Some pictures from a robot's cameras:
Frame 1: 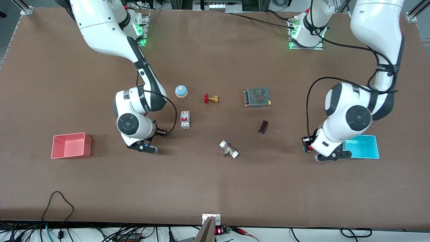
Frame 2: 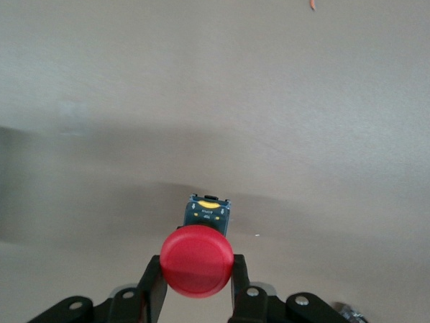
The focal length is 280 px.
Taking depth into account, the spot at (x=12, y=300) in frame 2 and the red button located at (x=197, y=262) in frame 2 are twenty-six centimetres apart.
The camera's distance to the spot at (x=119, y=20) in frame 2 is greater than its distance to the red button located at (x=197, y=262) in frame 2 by ten centimetres.
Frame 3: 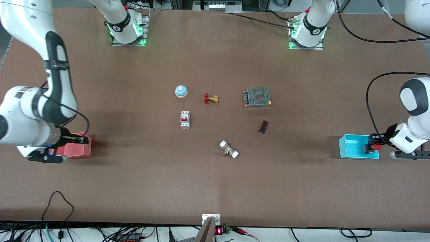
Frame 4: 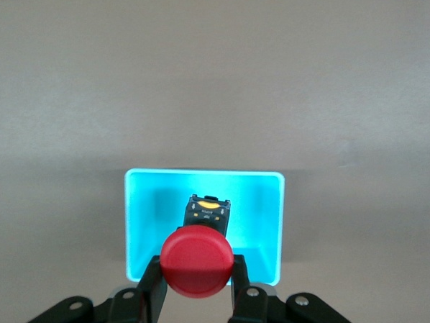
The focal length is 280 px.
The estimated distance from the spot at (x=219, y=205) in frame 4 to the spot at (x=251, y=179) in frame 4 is fourteen centimetres.
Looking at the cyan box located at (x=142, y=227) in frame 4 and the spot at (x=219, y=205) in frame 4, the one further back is the cyan box located at (x=142, y=227) in frame 4.
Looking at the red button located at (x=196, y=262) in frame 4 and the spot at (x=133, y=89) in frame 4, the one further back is the spot at (x=133, y=89) in frame 4.
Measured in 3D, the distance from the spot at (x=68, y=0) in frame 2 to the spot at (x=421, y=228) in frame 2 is thirty-seven centimetres.
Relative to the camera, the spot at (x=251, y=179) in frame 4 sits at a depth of thirty-two centimetres.
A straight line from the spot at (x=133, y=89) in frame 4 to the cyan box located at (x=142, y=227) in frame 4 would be fifteen centimetres long.
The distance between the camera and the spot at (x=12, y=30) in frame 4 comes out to thirty-one centimetres.
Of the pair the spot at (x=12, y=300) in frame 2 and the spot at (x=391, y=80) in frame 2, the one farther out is the spot at (x=12, y=300) in frame 2.
